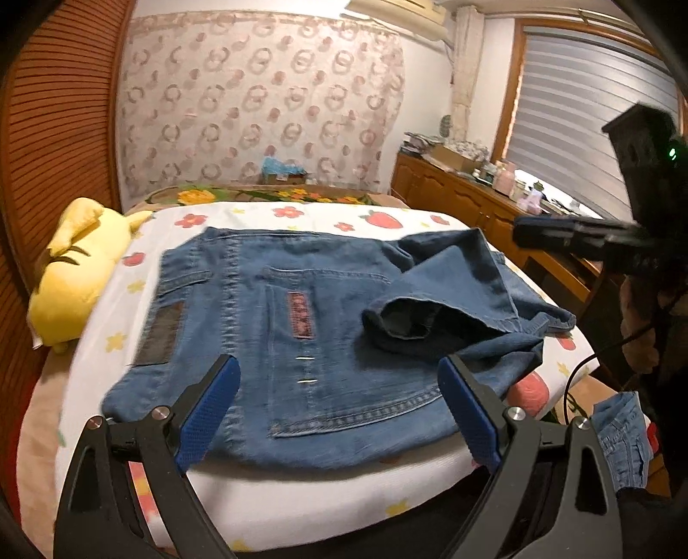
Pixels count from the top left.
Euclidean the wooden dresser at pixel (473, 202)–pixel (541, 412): 62.8 in
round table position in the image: no round table in view
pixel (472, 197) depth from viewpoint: 58.2 in
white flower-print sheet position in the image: (301, 212)
